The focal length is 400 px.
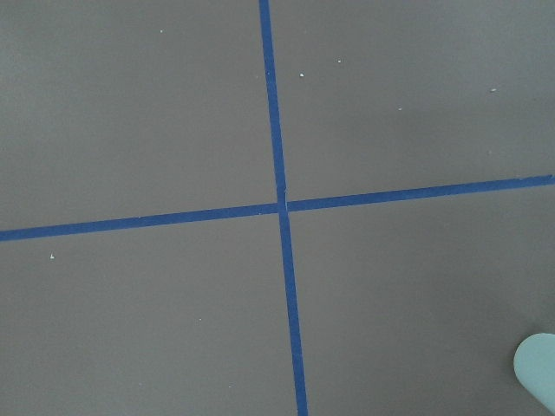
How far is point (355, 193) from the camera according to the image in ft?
1.278

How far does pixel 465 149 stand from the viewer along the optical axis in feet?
1.287

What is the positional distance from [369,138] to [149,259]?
0.242 metres

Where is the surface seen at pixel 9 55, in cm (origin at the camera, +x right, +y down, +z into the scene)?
(-26.2, -15.2, 39.2)

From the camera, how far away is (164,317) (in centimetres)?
38.3

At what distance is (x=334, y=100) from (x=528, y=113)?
0.192 metres

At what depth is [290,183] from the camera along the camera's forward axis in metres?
0.389

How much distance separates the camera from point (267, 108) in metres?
0.392

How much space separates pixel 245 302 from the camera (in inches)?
15.12

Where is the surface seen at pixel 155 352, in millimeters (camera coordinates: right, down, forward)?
(-115, 135, 381)

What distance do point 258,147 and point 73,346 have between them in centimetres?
25.9

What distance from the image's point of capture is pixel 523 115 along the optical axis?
1.293ft

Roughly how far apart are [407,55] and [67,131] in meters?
0.340

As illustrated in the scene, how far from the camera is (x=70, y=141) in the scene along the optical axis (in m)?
0.389

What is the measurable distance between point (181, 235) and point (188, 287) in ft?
0.164

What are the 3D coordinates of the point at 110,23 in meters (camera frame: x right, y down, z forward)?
(-0.164, -0.182, 0.394)

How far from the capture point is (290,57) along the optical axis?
1.293 feet

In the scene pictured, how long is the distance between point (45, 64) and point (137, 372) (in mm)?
311
